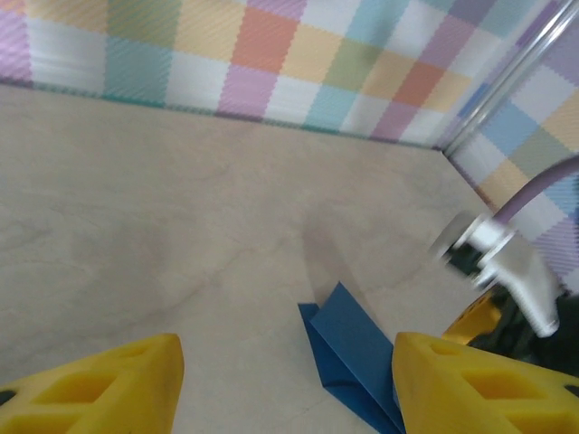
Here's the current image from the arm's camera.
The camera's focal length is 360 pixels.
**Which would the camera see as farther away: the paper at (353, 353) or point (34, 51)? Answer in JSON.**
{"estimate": "point (34, 51)"}

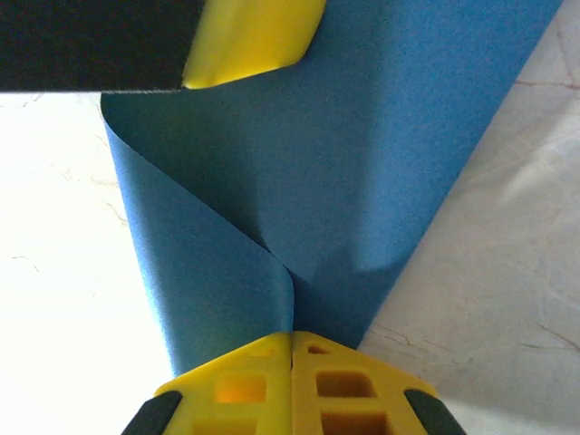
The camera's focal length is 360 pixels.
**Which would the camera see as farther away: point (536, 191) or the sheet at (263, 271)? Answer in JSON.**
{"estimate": "sheet at (263, 271)"}

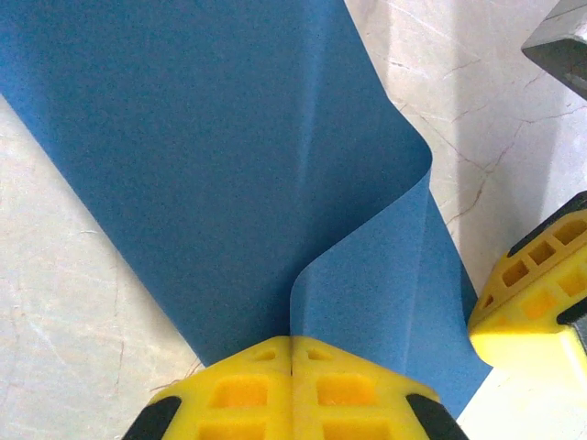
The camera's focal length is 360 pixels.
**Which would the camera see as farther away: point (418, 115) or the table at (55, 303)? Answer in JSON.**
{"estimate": "point (418, 115)"}

